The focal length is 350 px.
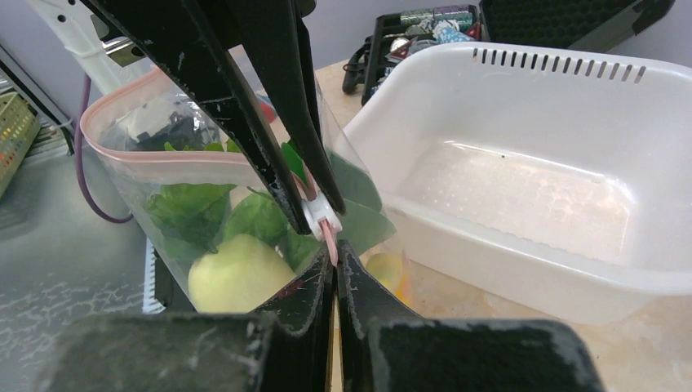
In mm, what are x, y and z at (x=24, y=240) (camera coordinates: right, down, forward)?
(-529, 69, 574)

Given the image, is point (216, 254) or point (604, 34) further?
point (604, 34)

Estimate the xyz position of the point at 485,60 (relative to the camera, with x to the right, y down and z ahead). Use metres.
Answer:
(0.178, -0.176, 0.448)

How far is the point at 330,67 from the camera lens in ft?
2.518

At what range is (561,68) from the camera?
0.411m

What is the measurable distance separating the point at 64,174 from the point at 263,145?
0.775m

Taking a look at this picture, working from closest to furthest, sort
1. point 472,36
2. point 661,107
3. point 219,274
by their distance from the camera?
point 219,274, point 661,107, point 472,36

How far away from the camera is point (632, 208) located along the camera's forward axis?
426 mm

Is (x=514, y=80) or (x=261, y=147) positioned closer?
(x=261, y=147)

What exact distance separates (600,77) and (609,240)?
0.187m

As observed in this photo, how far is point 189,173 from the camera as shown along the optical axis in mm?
148

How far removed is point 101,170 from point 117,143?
0.606 metres

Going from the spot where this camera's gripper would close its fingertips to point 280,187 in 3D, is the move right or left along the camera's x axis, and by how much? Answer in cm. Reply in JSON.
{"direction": "left", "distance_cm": 1.8}

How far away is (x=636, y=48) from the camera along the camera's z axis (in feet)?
1.963

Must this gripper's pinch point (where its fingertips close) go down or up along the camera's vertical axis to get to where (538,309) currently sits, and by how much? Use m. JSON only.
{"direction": "down", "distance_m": 0.094}

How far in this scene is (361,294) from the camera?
0.294 ft

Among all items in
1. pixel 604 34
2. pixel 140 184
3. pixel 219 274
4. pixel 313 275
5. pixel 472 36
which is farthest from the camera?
pixel 472 36

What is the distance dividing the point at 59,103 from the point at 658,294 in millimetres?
948

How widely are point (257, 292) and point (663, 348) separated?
0.385 meters

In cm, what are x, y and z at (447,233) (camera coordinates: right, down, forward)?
(8.2, 2.9, 28.5)

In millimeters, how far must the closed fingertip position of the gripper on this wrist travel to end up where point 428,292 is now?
286

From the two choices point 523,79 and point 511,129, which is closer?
point 523,79

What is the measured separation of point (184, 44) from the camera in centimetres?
8.5

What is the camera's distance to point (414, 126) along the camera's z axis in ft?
1.667

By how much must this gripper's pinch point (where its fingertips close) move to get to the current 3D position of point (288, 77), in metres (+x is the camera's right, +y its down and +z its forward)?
(-0.012, -0.053, -0.053)

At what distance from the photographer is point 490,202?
0.467 meters

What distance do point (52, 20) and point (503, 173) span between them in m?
0.551
